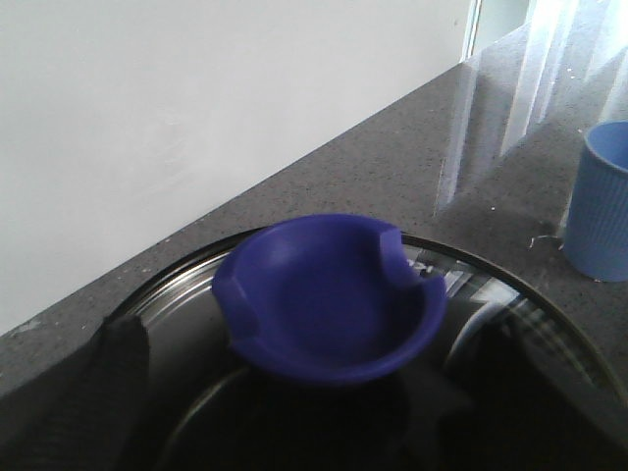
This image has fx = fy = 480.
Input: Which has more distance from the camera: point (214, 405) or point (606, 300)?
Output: Looks like point (606, 300).
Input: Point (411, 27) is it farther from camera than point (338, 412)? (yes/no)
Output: yes
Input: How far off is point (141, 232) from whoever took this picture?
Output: About 15.8 inches.
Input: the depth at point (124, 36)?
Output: Point (124, 36) sits about 12.8 inches away.
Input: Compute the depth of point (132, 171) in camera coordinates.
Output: Close to 14.6 inches.
